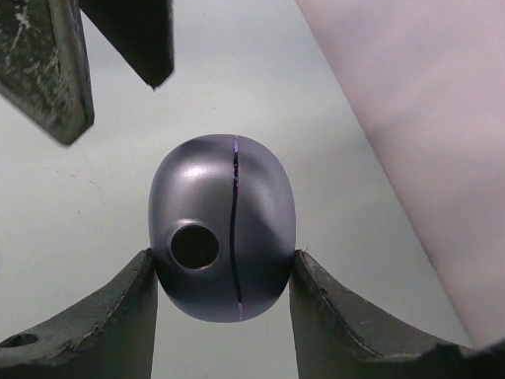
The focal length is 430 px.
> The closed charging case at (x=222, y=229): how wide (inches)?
1.8 inches
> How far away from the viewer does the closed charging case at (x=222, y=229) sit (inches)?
5.0 inches
